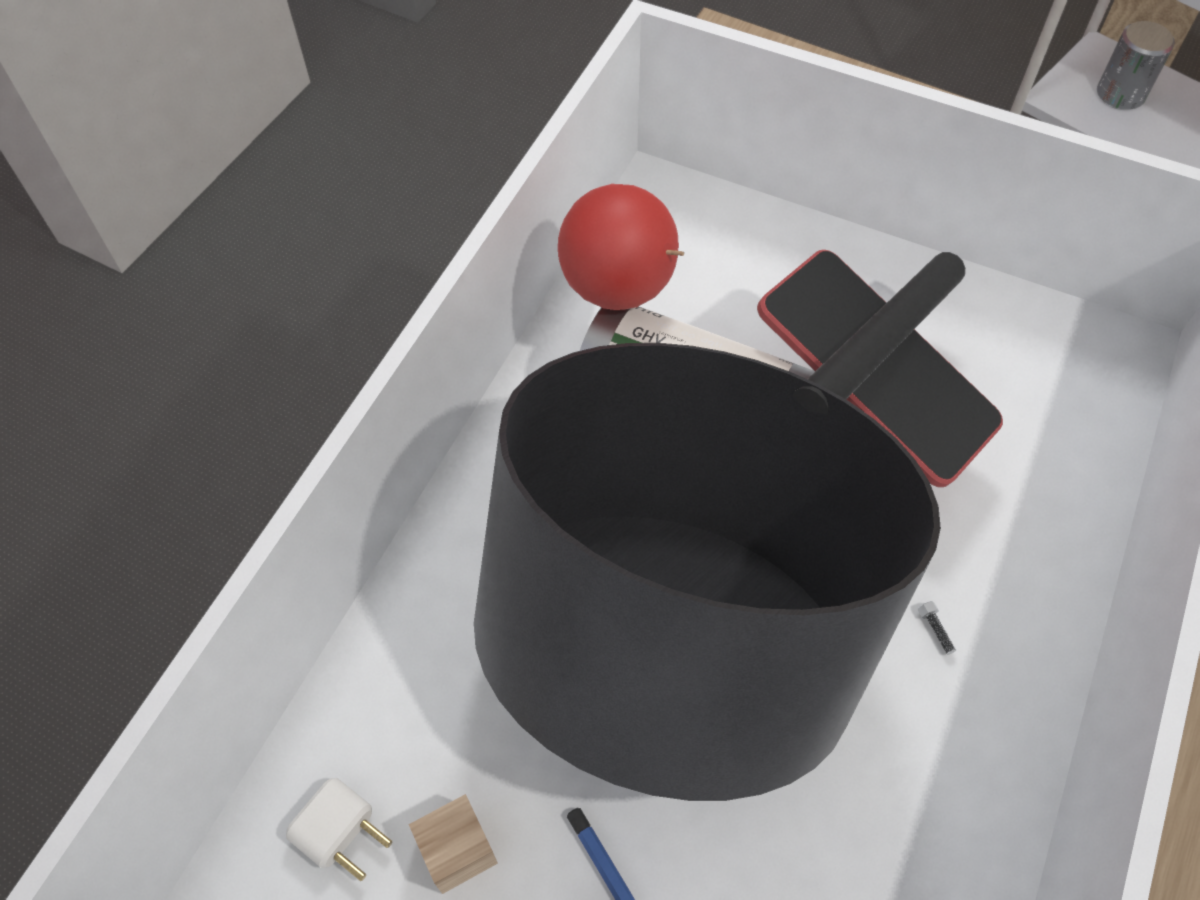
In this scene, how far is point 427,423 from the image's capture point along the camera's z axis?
2.058ft

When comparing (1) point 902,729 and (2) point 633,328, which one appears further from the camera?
(2) point 633,328

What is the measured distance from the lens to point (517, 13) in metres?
2.27

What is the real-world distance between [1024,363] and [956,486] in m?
0.10

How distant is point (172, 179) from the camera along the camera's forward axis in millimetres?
1933

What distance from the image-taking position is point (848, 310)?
63.6 cm

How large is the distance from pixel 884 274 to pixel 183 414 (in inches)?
52.72

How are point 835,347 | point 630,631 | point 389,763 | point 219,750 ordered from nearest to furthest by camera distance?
point 630,631
point 219,750
point 389,763
point 835,347

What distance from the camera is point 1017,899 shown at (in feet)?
1.78

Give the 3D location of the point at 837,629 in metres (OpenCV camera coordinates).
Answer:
(0.093, 0.070, 0.436)

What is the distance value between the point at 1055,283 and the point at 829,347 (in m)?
0.21

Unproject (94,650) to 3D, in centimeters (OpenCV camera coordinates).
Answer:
(-71.1, 28.2, 157.3)

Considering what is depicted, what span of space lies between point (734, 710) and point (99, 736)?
4.317 ft

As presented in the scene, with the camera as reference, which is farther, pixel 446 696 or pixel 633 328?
pixel 633 328

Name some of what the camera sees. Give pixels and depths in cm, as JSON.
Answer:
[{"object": "bolt", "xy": [936, 625], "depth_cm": 60.7}, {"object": "plug", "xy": [333, 826], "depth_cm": 54.5}]

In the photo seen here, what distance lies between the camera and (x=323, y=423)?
1.76m

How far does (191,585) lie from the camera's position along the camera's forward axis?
1623mm

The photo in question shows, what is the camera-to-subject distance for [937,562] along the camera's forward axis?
0.63m
